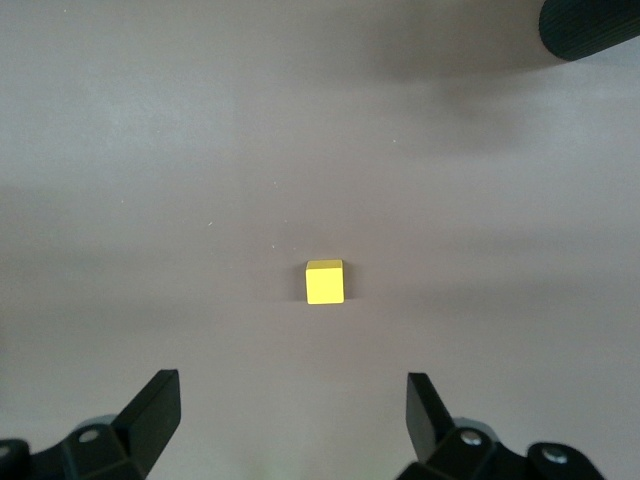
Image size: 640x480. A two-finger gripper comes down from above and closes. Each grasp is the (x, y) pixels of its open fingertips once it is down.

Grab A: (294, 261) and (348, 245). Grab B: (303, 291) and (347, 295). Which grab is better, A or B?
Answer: B

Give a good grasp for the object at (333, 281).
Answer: [[300, 280], [349, 278]]

